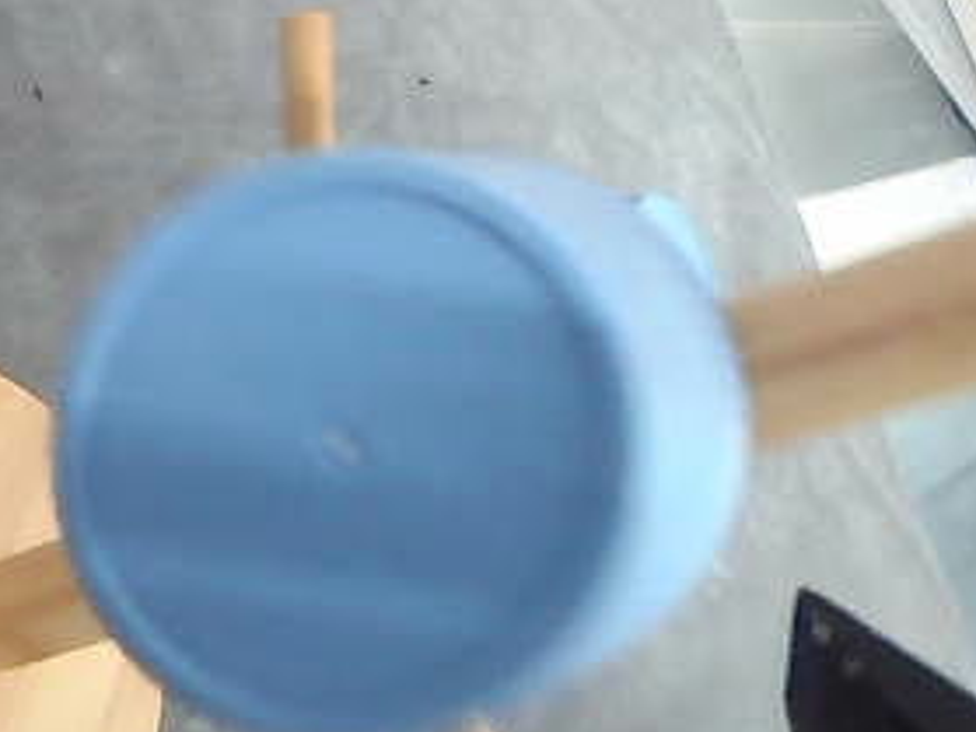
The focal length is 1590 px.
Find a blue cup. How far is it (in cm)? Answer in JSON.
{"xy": [400, 425], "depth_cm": 20.2}
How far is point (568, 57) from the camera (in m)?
0.796
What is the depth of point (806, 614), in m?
0.126
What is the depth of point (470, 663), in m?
0.199
